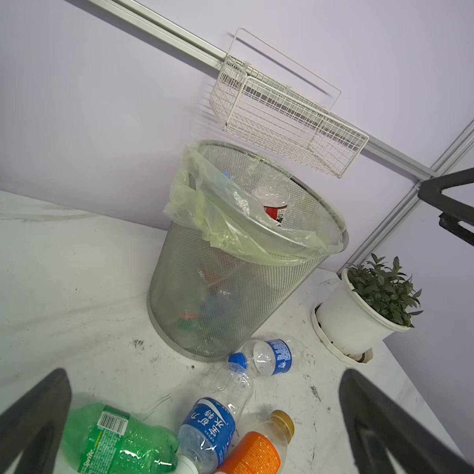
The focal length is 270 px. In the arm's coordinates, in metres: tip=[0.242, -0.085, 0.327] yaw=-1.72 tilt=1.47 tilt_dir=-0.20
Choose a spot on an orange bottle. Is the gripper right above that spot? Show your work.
Orange bottle: pixel (257, 456)
Going straight down, the gripper lands: below the picture
Error right in the picture ≈ 0.189 m
Error up in the picture ≈ 0.087 m
Picture right, in the arm's axes = (cos(yaw), sin(yaw)) = (cos(-1.72), sin(-1.72)) = (-0.149, -0.989)
Picture up, in the arm's axes = (-sin(yaw), cos(yaw)) = (0.989, -0.149)
Move = error right * picture right + error up * picture up = 0.189 * (-0.149, -0.989) + 0.087 * (0.989, -0.149) = (0.058, -0.200) m
New position = tip + move = (0.242, -0.085) + (0.058, -0.200) = (0.300, -0.285) m
Length of the move = sqrt(0.058^2 + (-0.200)^2) = 0.208 m
Lined up (within 0.02 m)? 0.208 >= 0.02, so no
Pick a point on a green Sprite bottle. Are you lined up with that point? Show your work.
Green Sprite bottle: pixel (110, 443)
Going straight down, the gripper lands: below the picture
Error right in the picture ≈ 0.005 m
Error up in the picture ≈ 0.075 m
Picture right, in the arm's axes = (cos(yaw), sin(yaw)) = (cos(-1.72), sin(-1.72)) = (-0.149, -0.989)
Picture up, in the arm's axes = (-sin(yaw), cos(yaw)) = (0.989, -0.149)
Move = error right * picture right + error up * picture up = 0.005 * (-0.149, -0.989) + 0.075 * (0.989, -0.149) = (0.073, -0.016) m
New position = tip + move = (0.242, -0.085) + (0.073, -0.016) = (0.315, -0.101) m
Length of the move = sqrt(0.073^2 + (-0.016)^2) = 0.075 m
Lined up (within 0.02 m)? 0.075 >= 0.02, so no
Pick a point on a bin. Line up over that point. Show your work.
Bin: pixel (215, 292)
Going straight down, the gripper lands: below the picture
Error right in the picture ≈ 0.087 m
Error up in the picture ≈ 0.222 m
Picture right, in the arm's axes = (cos(yaw), sin(yaw)) = (cos(-1.72), sin(-1.72)) = (-0.149, -0.989)
Picture up, in the arm's axes = (-sin(yaw), cos(yaw)) = (0.989, -0.149)
Move = error right * picture right + error up * picture up = 0.087 * (-0.149, -0.989) + 0.222 * (0.989, -0.149) = (0.207, -0.119) m
New position = tip + move = (0.242, -0.085) + (0.207, -0.119) = (0.449, -0.204) m
Length of the move = sqrt(0.207^2 + (-0.119)^2) = 0.239 m
Already lined up (within 0.02 m)? 0.239 >= 0.02, so no
